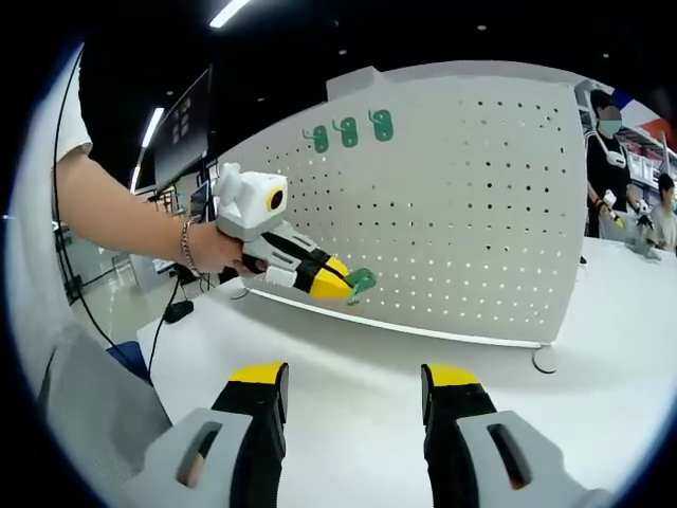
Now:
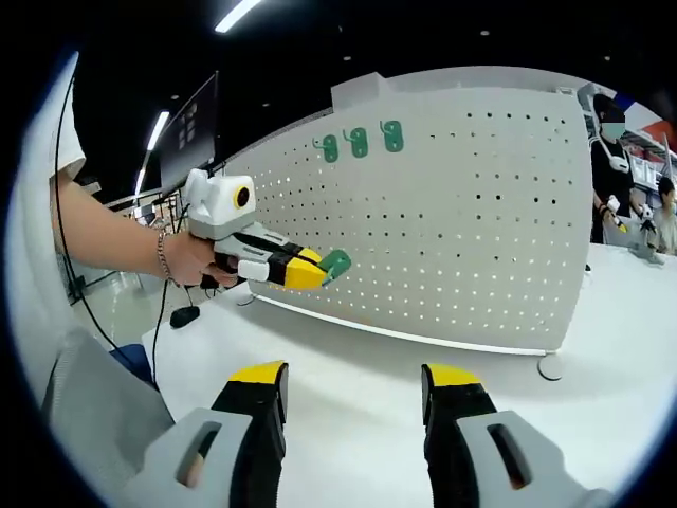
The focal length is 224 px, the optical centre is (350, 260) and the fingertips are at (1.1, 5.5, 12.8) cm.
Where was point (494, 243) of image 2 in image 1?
[486, 232]
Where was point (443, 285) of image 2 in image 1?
[434, 275]
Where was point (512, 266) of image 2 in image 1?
[505, 255]
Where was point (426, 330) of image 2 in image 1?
[418, 321]
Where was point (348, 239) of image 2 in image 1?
[338, 229]
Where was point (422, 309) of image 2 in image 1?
[414, 300]
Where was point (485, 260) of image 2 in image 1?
[476, 250]
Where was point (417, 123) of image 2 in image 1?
[407, 112]
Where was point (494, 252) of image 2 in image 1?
[486, 241]
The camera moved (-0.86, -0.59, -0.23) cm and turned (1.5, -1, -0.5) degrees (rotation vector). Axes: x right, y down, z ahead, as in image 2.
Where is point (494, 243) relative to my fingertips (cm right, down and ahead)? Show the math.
In image 1: (486, 232)
Lens distortion: too large to triangulate
Estimated depth: about 24.0 cm
Right of the camera: about 18.2 cm
Down from the camera: about -2.0 cm
From the fingertips = (right, down, depth) - fingertips = (18.2, -2.0, 24.0) - (1.1, 5.5, 12.8) = (17.1, -7.5, 11.2) cm
Between the fingers? no
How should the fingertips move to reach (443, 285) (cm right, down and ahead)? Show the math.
In image 1: (434, 275)
Lens distortion: small
Corrected for the turn = (434, 275) rotated by (-1.5, 1, 0.5) degrees = (439, 282)
Shift in x = 439 - 443 = -4 px, too small to triangulate
Estimated depth: about 29.6 cm
Right of the camera: about 13.2 cm
Down from the camera: about 3.5 cm
From the fingertips = (right, down, depth) - fingertips = (13.2, 3.5, 29.6) - (1.1, 5.5, 12.8) = (12.1, -2.0, 16.8) cm
Between the fingers? no
